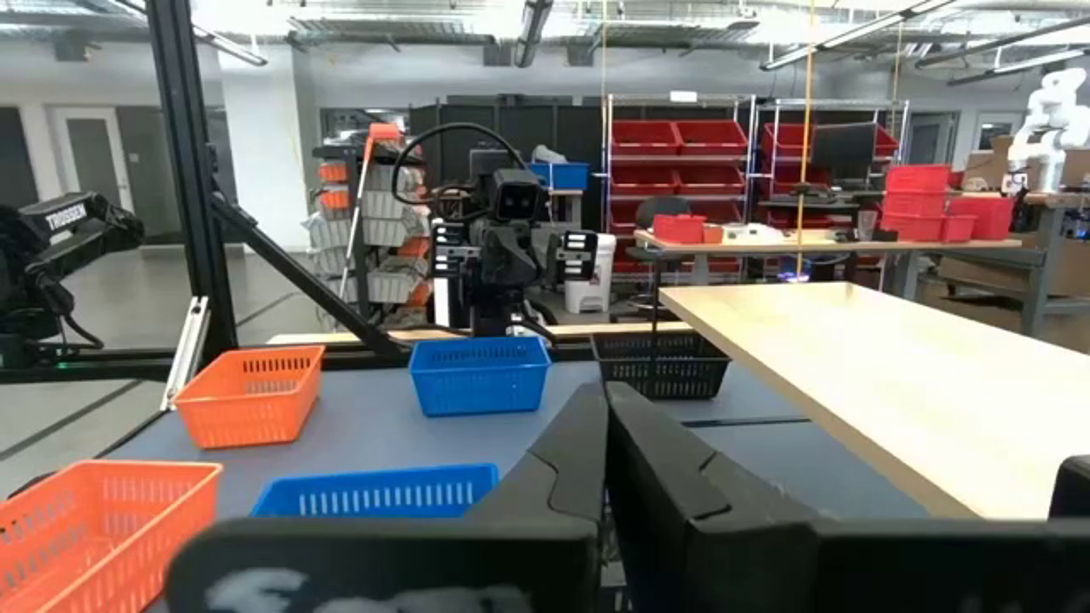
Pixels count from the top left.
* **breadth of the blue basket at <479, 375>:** 13.5cm
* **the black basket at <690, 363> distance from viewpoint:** 60.3cm
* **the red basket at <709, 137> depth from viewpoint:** 380.4cm
